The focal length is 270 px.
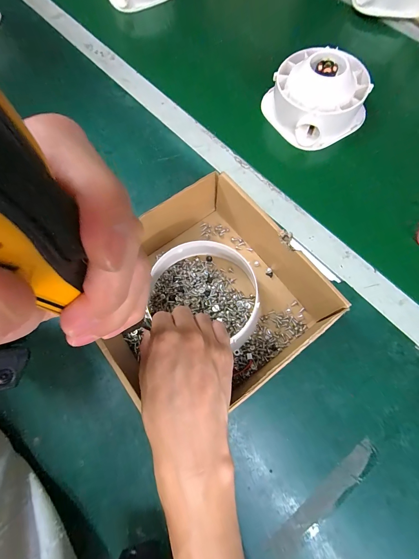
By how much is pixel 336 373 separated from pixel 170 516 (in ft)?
0.69

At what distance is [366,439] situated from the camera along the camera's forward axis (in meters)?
0.27

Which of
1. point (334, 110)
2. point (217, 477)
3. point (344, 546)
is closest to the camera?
point (217, 477)

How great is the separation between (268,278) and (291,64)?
0.32 meters

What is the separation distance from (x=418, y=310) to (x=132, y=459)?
35.6 cm

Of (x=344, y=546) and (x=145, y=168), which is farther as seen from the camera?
(x=145, y=168)

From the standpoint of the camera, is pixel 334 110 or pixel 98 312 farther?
pixel 334 110

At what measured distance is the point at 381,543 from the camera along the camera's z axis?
244 millimetres

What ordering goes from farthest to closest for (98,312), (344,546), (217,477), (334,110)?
(334,110) → (344,546) → (217,477) → (98,312)

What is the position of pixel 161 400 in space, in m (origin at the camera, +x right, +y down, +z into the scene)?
(-0.033, 0.085, 0.186)

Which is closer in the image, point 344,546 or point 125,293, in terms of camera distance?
point 125,293

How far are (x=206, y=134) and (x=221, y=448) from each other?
0.40 m

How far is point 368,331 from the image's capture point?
30.3cm

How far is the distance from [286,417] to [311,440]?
3.0 centimetres

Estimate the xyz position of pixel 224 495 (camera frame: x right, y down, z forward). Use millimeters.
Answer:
(10, 147, 182)

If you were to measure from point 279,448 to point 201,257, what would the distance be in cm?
22.4

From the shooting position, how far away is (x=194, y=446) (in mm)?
176

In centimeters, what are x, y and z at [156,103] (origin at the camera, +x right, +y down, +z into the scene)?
(-8.4, -27.9, 42.1)

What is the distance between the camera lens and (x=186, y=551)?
0.17 meters

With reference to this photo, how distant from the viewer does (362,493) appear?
255 millimetres

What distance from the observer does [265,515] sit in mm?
252

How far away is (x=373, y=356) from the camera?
29.6 cm

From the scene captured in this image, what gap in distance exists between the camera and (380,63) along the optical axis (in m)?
0.52
